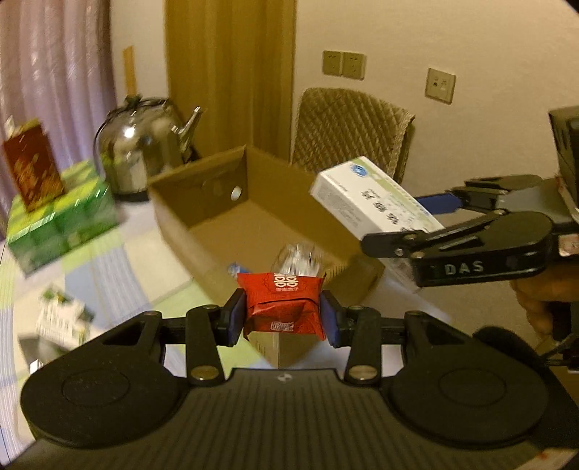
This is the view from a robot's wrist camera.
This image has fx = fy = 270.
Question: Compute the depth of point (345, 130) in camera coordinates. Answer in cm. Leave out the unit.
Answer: 80.1

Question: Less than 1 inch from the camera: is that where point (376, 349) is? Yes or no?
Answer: No

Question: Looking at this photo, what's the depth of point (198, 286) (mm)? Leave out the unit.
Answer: 390

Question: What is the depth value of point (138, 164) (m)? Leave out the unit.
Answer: 0.534

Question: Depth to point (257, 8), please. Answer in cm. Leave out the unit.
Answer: 64.7

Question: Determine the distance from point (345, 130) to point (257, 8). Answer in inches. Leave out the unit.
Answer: 20.1

